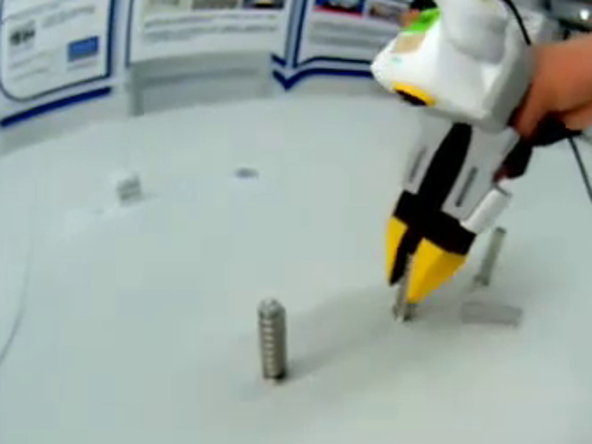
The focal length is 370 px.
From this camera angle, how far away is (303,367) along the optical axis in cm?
22.9

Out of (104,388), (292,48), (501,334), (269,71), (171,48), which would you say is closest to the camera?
(104,388)

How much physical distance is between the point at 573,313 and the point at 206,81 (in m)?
1.025

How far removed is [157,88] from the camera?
3.114ft

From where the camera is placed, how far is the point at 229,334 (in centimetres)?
25.6

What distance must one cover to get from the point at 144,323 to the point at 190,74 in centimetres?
88.2

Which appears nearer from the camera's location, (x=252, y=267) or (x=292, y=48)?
(x=252, y=267)

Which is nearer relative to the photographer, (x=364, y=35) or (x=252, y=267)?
(x=252, y=267)

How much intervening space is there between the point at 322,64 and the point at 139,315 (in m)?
2.336

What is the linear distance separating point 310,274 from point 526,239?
0.281 m

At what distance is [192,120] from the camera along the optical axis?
0.850m

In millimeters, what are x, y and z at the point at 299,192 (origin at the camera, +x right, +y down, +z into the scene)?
(4, -38, 473)

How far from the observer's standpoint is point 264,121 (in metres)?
0.819

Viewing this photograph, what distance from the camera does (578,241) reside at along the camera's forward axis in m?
0.410

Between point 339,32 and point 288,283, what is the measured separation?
234.1 cm

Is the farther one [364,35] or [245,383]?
[364,35]

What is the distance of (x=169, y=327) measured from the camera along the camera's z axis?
10.27 inches

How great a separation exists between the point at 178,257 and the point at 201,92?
80.0cm

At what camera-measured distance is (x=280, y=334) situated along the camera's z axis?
20.2 cm

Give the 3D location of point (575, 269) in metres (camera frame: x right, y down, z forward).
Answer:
(0.320, 0.044, 0.342)

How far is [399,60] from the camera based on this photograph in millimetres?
185

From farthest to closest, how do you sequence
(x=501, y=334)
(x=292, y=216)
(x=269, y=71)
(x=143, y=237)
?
(x=269, y=71)
(x=292, y=216)
(x=143, y=237)
(x=501, y=334)

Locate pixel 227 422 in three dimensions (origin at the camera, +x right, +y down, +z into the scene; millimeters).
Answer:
(-46, 111, 192)
